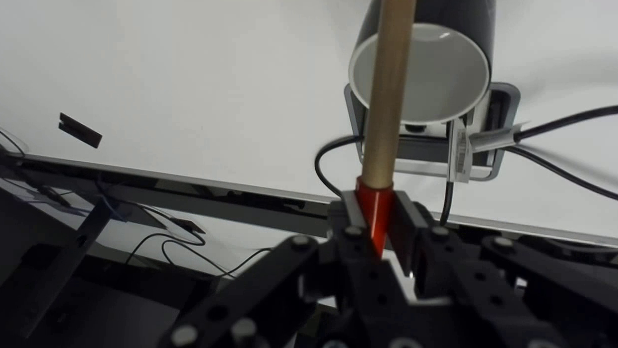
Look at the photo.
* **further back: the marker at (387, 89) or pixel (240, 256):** Pixel (240, 256)
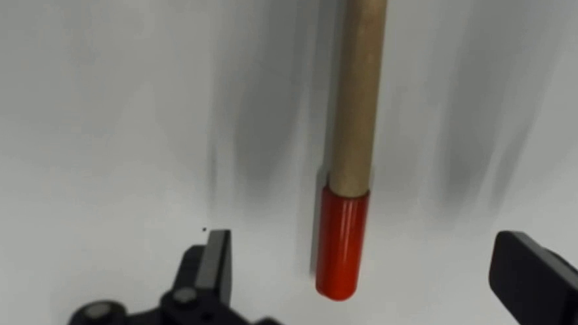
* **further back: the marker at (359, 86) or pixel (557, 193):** Pixel (557, 193)
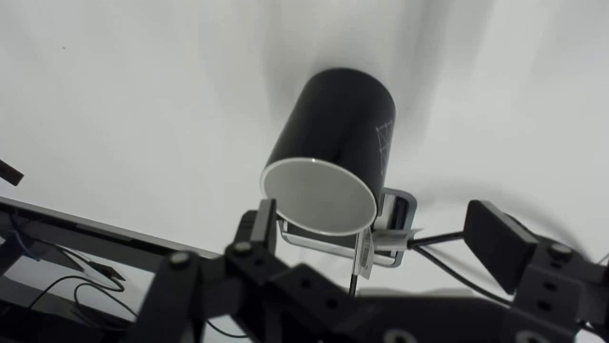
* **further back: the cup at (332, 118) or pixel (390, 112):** Pixel (390, 112)
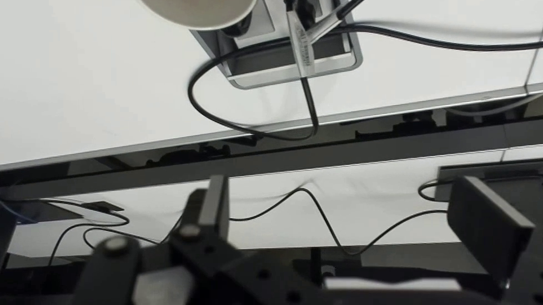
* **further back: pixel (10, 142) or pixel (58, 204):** Pixel (58, 204)
